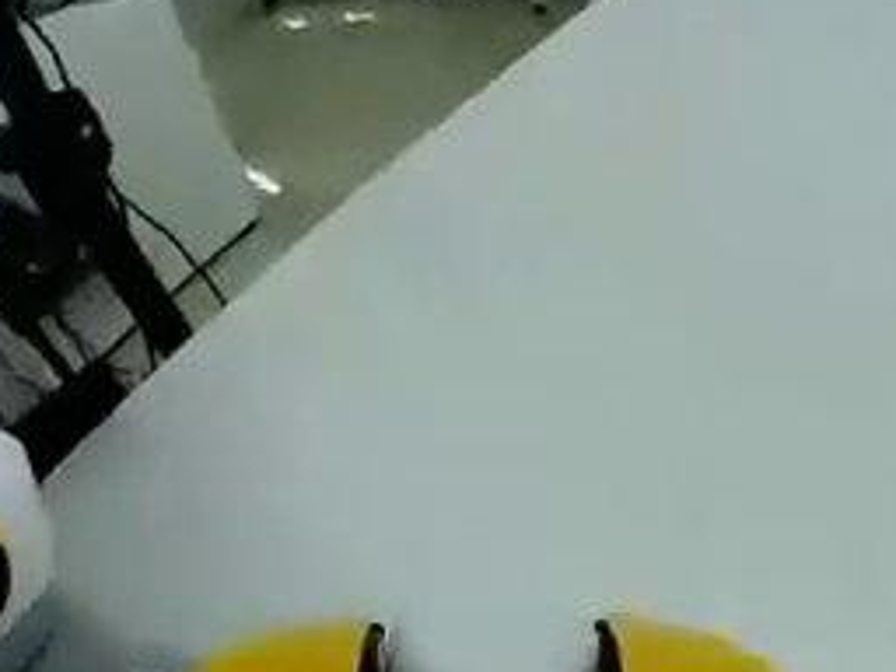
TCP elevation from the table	13.2 cm
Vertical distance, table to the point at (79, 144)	12.1 cm
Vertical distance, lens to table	25.4 cm
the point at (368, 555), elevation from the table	0.0 cm
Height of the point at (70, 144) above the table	12.5 cm
